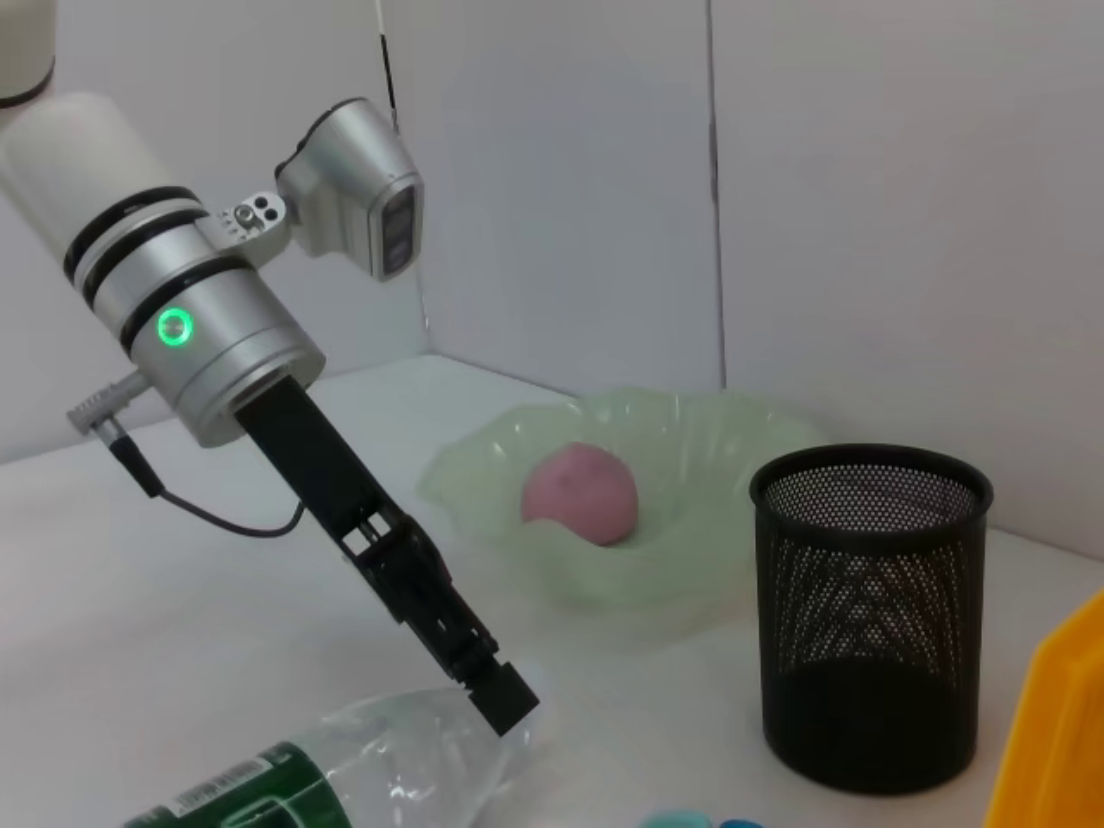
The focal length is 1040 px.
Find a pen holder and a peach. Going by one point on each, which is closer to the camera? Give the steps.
Pen holder: at (871, 604), depth ≈ 34.9 cm
Peach: at (582, 492), depth ≈ 56.9 cm
Depths: 34.9 < 56.9
Answer: pen holder
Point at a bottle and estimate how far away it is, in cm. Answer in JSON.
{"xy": [330, 778], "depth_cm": 34.3}
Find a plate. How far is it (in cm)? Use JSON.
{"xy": [690, 552], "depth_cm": 50.3}
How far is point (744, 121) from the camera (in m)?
0.608
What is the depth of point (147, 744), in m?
0.440
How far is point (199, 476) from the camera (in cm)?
74.3
